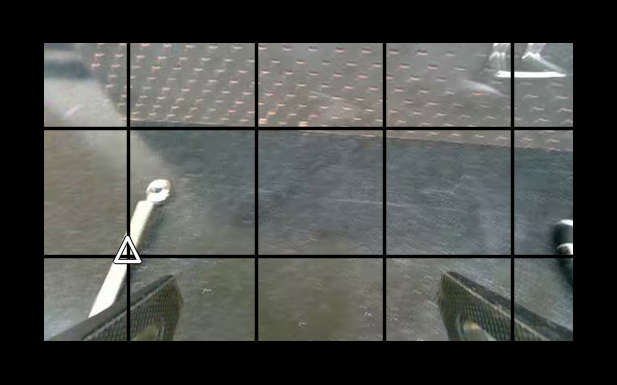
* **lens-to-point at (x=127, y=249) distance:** 26.0 cm
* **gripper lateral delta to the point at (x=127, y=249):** Left: 18.1 cm
